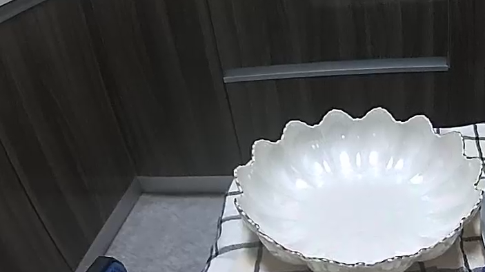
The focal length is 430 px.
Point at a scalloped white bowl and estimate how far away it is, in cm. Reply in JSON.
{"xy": [368, 195], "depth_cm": 54.2}
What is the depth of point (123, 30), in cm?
108.2
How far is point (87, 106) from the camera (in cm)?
110.2
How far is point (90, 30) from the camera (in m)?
1.090
